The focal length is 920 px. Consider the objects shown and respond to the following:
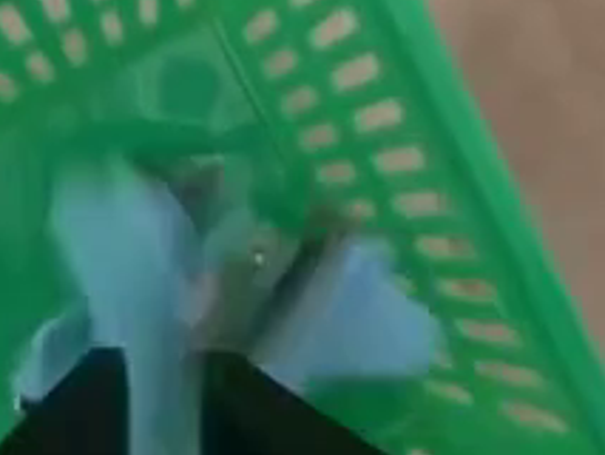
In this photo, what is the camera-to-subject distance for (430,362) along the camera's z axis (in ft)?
0.536

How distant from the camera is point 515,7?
18.2cm

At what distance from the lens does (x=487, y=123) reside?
18.1 cm

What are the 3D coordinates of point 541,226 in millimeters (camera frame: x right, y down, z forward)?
(42, 0, 184)

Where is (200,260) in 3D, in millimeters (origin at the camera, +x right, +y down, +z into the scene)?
(-17, 5, 151)

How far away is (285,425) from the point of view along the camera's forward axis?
8.6 centimetres

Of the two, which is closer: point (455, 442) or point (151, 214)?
point (151, 214)

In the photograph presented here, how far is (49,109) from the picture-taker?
165 millimetres

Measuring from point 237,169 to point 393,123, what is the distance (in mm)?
41

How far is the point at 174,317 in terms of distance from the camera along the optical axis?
0.465 feet

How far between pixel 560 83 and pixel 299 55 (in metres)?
0.056

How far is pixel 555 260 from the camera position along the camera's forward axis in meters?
0.185

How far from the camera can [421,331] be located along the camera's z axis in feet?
0.522

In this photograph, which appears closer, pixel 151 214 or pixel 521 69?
pixel 151 214

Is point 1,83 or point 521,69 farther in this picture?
point 521,69

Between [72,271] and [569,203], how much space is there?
9.3 cm

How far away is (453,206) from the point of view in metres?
0.136

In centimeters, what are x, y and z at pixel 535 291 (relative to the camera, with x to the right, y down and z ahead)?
(2.9, 0.8, 12.9)

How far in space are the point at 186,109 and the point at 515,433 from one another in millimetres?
77

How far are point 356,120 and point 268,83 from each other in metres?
0.024

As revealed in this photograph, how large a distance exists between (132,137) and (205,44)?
22 millimetres
